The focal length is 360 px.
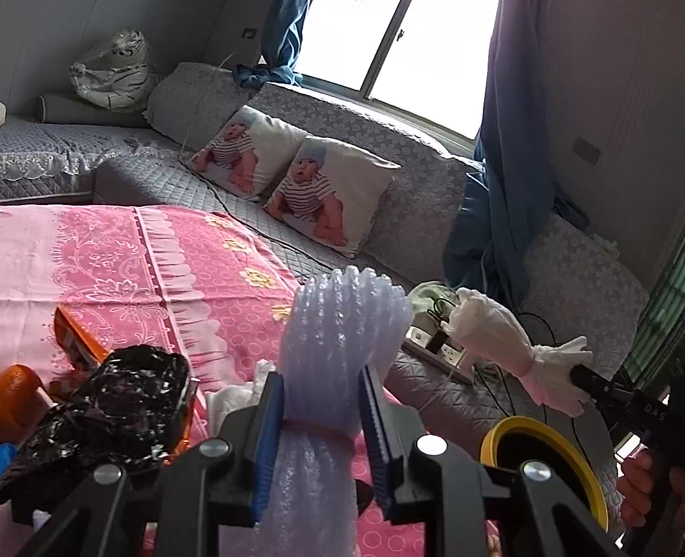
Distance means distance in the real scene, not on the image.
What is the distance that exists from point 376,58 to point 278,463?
6.771 feet

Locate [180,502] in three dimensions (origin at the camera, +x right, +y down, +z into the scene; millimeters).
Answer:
(-31, 44, 54)

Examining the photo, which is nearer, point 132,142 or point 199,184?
point 199,184

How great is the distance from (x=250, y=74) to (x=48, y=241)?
5.367ft

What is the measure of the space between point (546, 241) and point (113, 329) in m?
1.253

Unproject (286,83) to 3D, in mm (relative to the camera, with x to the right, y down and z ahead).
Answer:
(-278, -1025, 1637)

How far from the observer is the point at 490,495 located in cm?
6.5

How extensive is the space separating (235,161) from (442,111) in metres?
1.103

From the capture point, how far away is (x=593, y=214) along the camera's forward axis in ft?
4.003

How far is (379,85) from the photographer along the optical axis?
5.784 feet

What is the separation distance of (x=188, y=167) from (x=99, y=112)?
2.874 feet

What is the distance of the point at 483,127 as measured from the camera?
3.614 ft

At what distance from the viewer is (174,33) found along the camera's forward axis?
1.787 meters

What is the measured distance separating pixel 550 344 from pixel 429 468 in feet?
3.968

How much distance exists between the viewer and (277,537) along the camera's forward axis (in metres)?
0.084

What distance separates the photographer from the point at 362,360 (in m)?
0.126

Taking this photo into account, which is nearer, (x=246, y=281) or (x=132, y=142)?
(x=246, y=281)

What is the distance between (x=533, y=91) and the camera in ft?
3.615

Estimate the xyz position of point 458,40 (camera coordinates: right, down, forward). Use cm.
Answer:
(64.2, -127.9, 151.8)

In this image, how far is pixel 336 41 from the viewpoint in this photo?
179.9cm

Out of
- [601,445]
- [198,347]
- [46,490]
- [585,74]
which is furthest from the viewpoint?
[585,74]

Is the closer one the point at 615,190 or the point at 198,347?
the point at 198,347

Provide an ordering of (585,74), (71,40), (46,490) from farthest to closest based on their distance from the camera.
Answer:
(71,40), (585,74), (46,490)
